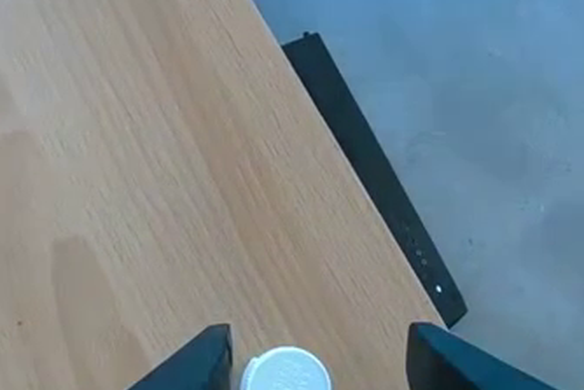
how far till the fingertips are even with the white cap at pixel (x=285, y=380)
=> 4.9 cm
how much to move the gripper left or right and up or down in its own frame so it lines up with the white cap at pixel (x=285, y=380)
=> 0.8 cm left, 4.1 cm down
